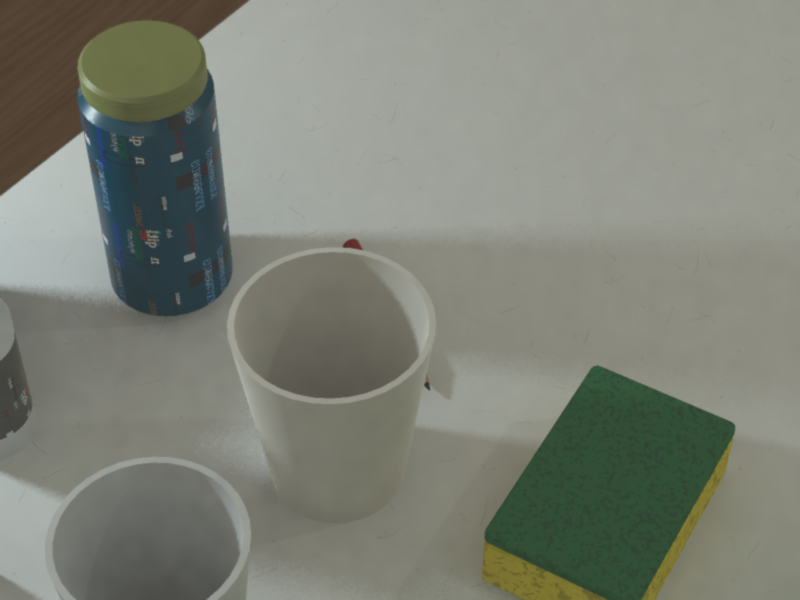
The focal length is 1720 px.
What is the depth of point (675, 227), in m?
0.937
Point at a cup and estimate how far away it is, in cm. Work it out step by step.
Position in the image: (331, 352)
Edge pixels: (307, 250), (387, 502)
Size in the image = √((387 - 307)² + (502 - 250)²) = 264 px
Real size ≈ 12.6 cm
Distance = focal length · real size / size in the image = 1720 · 12.6 / 264 = 82.1 cm
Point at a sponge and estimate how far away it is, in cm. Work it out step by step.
Position in the image: (608, 495)
Edge pixels: (532, 459), (685, 544)
Size in the image = √((685 - 532)² + (544 - 459)²) = 175 px
Real size ≈ 7.9 cm
Distance = focal length · real size / size in the image = 1720 · 7.9 / 175 = 77.6 cm
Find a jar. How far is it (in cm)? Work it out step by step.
Position in the image: (156, 166)
Edge pixels: (92, 180), (221, 156)
Size in the image = √((221 - 92)² + (180 - 156)²) = 131 px
Real size ≈ 6.3 cm
Distance = focal length · real size / size in the image = 1720 · 6.3 / 131 = 82.7 cm
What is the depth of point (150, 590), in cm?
74.2
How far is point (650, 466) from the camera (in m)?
0.781
